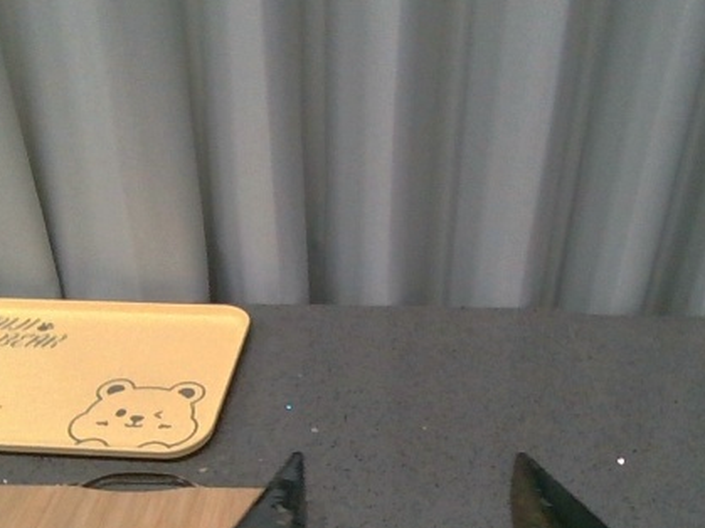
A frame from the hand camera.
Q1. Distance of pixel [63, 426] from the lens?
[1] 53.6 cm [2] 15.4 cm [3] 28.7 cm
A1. 1

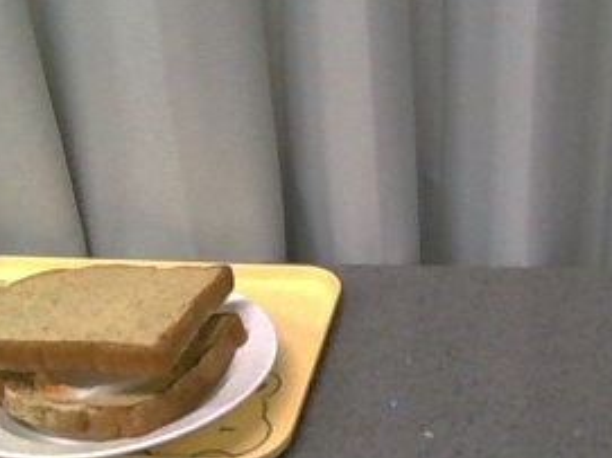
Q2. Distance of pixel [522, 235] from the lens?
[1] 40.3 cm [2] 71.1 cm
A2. 2

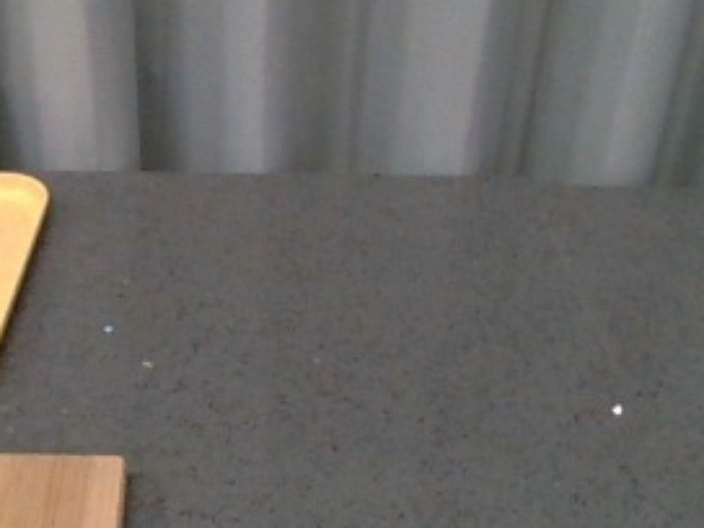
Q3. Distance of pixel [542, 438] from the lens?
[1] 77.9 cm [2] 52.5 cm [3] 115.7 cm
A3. 2

